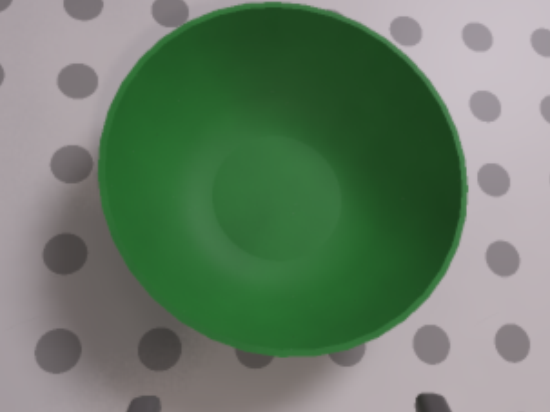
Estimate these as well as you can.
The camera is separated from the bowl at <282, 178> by 0.283 metres.
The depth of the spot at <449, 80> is 0.322 metres.
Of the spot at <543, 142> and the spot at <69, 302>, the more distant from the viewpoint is the spot at <543, 142>.
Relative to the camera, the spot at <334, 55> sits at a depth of 0.276 metres.
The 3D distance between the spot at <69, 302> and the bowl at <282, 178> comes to 0.126 metres.
